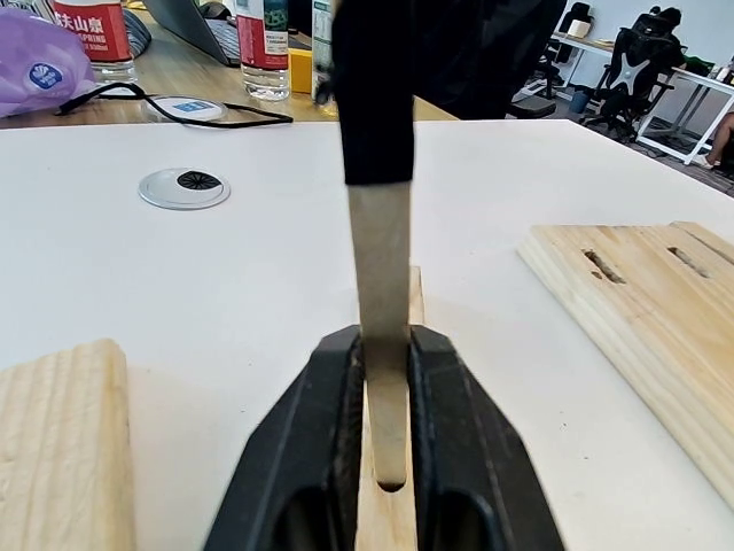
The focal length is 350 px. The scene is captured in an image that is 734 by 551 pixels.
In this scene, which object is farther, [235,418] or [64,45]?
[64,45]

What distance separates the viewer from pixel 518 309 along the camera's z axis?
9.34 inches

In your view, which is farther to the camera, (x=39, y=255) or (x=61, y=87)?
(x=61, y=87)

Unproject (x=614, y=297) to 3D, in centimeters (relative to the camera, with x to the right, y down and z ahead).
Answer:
(14.5, -0.3, 21.6)

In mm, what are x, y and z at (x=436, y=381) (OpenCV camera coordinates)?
(11, 16, 69)

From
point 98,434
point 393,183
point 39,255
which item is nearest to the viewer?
point 393,183

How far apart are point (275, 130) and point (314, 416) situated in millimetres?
395

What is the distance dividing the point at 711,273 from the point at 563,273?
0.404 feet

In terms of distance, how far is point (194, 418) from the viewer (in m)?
0.15

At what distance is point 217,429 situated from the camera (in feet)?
0.47

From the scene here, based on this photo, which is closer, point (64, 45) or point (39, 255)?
point (39, 255)

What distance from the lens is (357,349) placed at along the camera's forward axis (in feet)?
0.27

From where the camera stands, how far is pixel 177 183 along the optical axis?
10.64 inches

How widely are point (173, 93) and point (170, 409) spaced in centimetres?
46.8

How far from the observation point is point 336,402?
6.5 cm

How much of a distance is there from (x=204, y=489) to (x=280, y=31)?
528 mm

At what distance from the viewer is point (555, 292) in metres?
0.25

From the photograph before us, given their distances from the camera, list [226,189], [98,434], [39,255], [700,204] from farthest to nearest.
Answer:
[700,204] → [226,189] → [39,255] → [98,434]

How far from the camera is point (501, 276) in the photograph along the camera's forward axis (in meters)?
0.26

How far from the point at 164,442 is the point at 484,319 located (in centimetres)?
18.0

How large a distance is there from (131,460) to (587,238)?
0.31m

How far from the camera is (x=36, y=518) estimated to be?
0.325 feet

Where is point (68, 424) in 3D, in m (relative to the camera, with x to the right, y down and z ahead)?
(-0.107, 0.041, 0.119)
